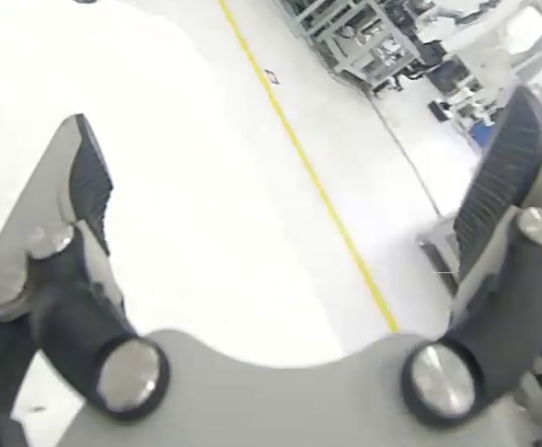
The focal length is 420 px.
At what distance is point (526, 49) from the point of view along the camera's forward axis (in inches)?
219.88

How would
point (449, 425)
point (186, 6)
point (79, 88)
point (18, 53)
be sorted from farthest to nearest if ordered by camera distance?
point (186, 6)
point (79, 88)
point (18, 53)
point (449, 425)

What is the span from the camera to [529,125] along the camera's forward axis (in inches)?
3.01

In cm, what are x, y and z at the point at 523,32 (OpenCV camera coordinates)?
(385.2, -281.1, 547.8)

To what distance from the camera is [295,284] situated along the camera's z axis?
641mm

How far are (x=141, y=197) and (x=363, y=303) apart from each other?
1.972m

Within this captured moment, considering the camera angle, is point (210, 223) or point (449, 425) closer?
point (449, 425)

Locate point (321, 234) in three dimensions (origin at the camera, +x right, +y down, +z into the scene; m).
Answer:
(0.273, 0.033, 2.307)

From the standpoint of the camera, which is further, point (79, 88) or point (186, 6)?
point (186, 6)

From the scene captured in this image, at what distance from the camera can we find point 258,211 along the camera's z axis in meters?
0.653

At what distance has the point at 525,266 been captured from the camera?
6.9 centimetres

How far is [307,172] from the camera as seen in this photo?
253.7 centimetres

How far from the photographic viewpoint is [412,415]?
0.206 ft

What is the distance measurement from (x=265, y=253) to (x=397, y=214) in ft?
9.642

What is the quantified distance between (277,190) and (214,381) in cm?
210.2

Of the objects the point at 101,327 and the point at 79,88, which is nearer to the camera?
the point at 101,327

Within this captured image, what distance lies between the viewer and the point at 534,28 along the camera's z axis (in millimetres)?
5422

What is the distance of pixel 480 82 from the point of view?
591.7cm

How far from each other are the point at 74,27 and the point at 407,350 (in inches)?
22.97

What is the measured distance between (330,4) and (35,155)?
13.814ft

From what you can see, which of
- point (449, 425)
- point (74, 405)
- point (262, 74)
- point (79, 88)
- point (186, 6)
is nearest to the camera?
point (449, 425)

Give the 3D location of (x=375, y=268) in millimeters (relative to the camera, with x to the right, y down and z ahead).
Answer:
(625, 227, 2606)

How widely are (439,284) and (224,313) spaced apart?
3162 mm
